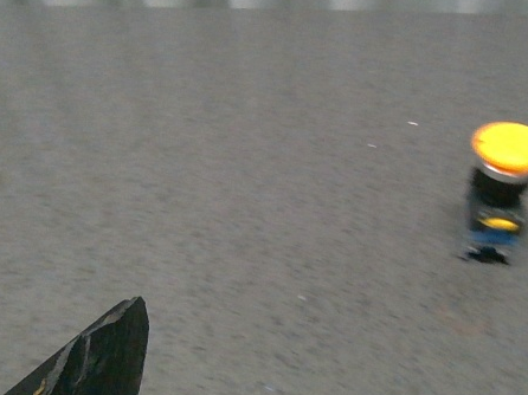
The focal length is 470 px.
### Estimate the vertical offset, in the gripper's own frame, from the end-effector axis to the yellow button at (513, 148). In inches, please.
Down by 1.2 in

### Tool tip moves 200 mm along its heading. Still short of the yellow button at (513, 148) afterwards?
No

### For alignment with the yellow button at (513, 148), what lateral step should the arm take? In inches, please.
Right by 4.3 in

